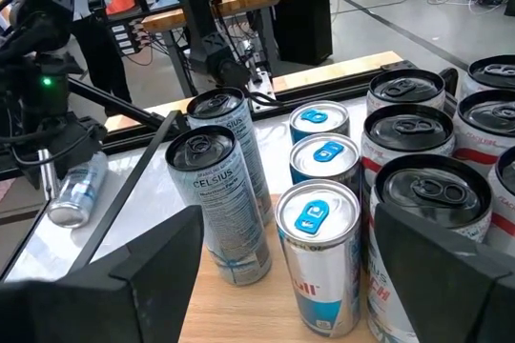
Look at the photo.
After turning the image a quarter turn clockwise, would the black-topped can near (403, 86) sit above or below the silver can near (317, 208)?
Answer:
below
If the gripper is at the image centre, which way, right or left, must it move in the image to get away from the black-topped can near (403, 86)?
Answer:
left
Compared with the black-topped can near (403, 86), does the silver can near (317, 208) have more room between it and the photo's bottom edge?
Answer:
no
